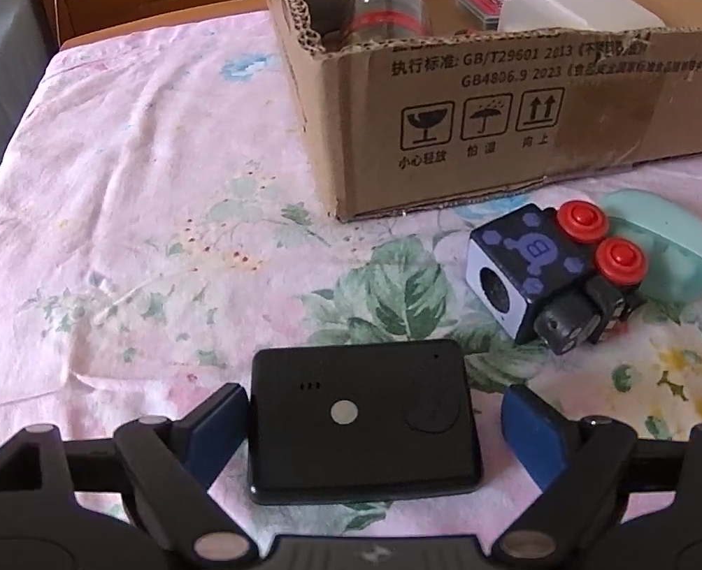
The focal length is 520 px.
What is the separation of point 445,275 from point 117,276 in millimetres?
130

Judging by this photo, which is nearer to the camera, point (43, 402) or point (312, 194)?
point (43, 402)

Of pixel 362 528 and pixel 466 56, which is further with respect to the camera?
pixel 466 56

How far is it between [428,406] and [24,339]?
0.16m

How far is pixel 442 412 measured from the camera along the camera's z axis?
0.15 meters

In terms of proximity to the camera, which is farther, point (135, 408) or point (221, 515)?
point (135, 408)

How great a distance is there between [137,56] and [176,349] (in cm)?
24.9

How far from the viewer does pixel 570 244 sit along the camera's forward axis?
6.49 inches

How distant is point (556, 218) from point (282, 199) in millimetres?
115

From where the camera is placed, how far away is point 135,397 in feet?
0.54

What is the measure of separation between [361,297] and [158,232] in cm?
9.3

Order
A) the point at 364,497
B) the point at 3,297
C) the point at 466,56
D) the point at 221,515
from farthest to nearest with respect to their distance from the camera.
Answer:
the point at 3,297 → the point at 466,56 → the point at 364,497 → the point at 221,515

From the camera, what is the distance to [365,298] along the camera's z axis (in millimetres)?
188

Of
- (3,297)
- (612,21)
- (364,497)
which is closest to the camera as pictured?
(364,497)

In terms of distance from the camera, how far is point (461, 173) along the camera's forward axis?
0.666 ft

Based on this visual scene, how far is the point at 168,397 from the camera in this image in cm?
16.5

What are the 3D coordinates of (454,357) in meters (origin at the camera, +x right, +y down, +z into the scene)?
(0.032, 0.023, 0.159)

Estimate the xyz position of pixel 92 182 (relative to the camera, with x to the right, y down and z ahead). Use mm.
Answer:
(-131, -50, 237)

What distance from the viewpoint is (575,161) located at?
0.21m

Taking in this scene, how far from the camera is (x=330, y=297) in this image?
0.619 ft

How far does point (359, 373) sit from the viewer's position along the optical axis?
0.16 m

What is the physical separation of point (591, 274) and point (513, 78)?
75mm

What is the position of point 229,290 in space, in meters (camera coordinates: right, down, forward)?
(-0.045, 0.002, 0.191)
